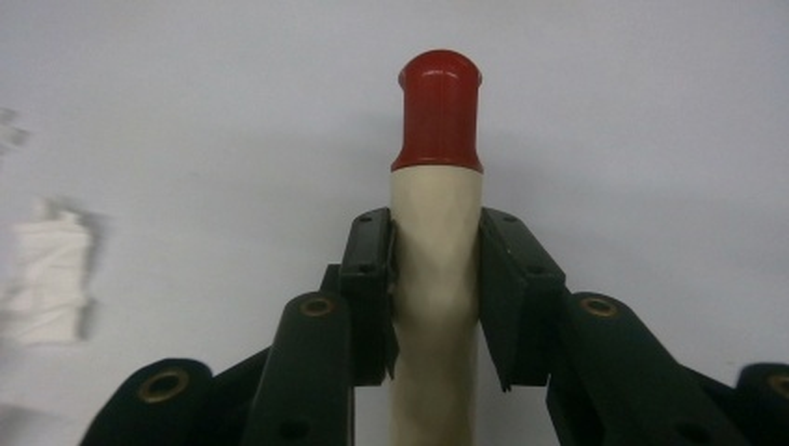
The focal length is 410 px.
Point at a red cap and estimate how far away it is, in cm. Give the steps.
Location: (440, 77)
Edges: (436, 165), (438, 50)
Size in the image = √((438 - 436)² + (165 - 50)²) = 115 px
Physical size ≈ 2.7 cm
Depth = focal length × physical size / size in the image = 410 × 2.7 / 115 = 9.6 cm
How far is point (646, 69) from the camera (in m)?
0.18
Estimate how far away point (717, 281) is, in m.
0.14
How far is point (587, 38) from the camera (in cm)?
19.1
